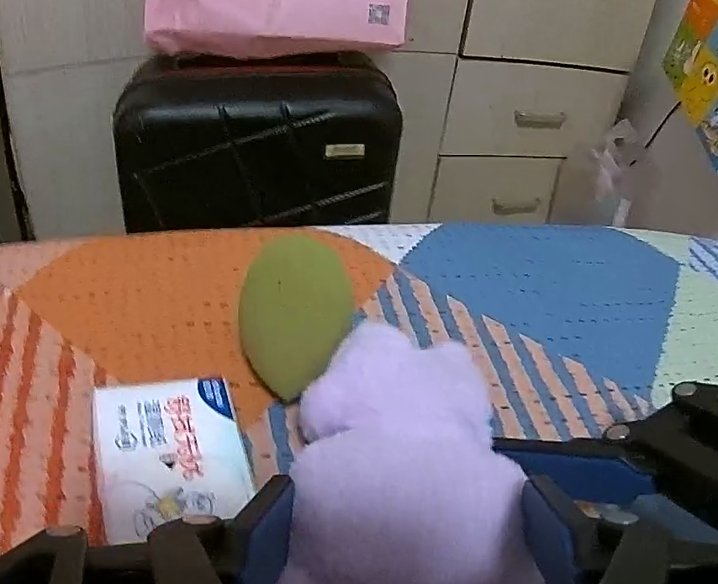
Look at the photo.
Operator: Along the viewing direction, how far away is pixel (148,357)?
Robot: 218 millimetres.
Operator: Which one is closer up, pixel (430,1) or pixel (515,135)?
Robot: Pixel (430,1).
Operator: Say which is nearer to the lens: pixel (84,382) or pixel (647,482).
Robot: Pixel (647,482).
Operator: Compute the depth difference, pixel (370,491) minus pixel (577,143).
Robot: -955 millimetres.
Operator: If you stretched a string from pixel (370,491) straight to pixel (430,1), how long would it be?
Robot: 880 millimetres.
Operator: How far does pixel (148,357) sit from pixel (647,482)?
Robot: 171 millimetres.
